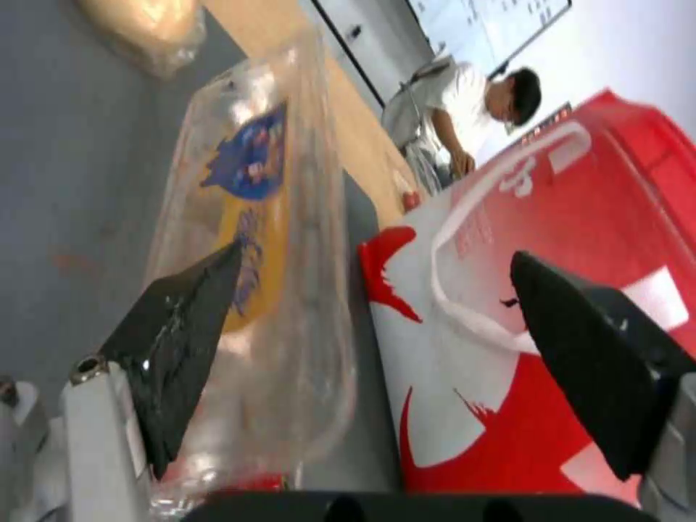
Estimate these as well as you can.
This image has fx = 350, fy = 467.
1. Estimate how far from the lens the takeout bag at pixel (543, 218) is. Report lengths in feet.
Roughly 0.8 ft
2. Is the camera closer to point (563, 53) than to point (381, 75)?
Yes
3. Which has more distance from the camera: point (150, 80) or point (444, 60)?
Point (444, 60)
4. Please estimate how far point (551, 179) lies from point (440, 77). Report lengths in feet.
Roughly 6.9 ft
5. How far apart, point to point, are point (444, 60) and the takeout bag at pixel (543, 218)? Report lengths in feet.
Roughly 7.4 ft
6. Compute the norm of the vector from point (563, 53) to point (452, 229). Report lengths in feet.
Roughly 10.5 ft
